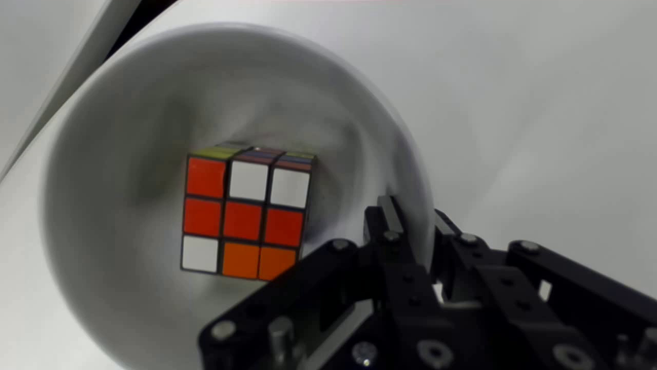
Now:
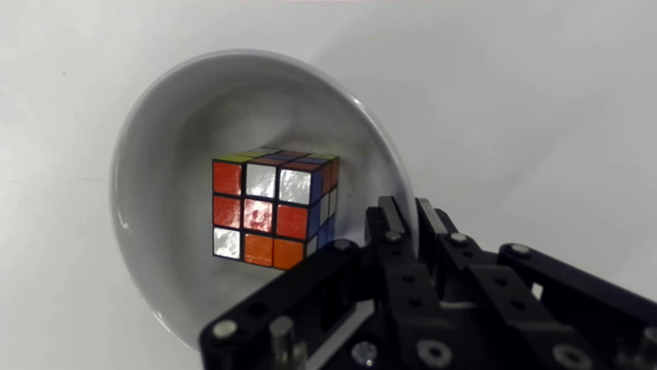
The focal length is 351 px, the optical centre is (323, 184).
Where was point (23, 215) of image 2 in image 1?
out of view
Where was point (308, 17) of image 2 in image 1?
[535, 182]
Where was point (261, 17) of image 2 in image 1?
[482, 196]
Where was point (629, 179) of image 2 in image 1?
out of view
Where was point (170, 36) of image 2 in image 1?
hidden
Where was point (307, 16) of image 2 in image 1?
[534, 180]
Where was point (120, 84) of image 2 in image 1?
hidden
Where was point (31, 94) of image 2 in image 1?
hidden
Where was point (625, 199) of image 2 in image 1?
out of view
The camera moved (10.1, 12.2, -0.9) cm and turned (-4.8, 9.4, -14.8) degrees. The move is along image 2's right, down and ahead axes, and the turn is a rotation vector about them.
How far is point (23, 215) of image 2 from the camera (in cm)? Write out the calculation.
Match in image 1: out of view, so can't triangulate
Estimated depth ≈ 26.5 cm
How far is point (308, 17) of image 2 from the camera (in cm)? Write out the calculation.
Match in image 1: (535, 182)
Lens distortion: small
Corrected for the turn = (535, 182) rotated by (4.8, -9.4, 14.8) degrees = (461, 197)
Disparity in y = 197 − 17 = 180 px
Pixels from centre = 197 − 184 = 13 px
Depth = (focal length × move down − pixels from centre × move ahead) / disparity = (351 × 12.2 − 13 × (-0.9)) / 180 = (4282.2 − (-11.7)) / 180 = 4293.9 / 180 = 23.9 cm
